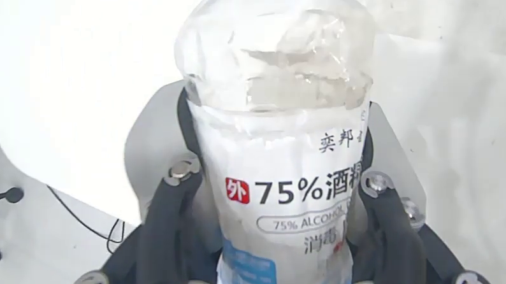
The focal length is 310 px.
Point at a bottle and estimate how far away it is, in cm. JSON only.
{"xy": [273, 54], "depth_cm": 7.9}
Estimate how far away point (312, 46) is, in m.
0.081
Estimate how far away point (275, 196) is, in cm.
8.7
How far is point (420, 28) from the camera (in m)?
0.155
